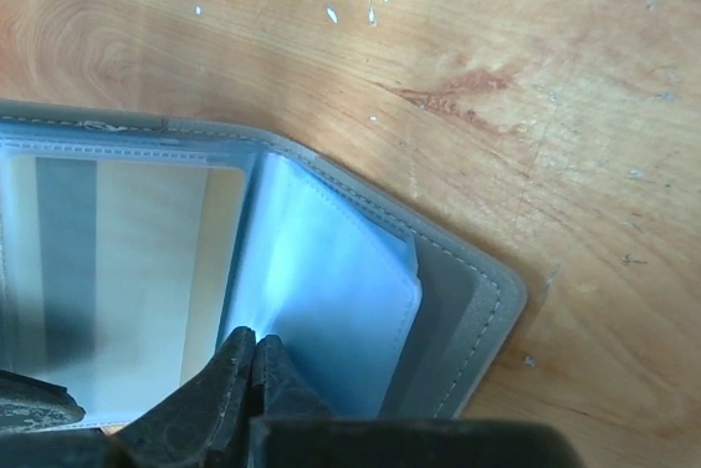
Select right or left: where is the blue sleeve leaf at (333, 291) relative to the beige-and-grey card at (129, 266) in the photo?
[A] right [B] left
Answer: [A] right
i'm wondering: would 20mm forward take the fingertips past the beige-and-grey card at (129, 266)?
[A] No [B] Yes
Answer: [B] Yes
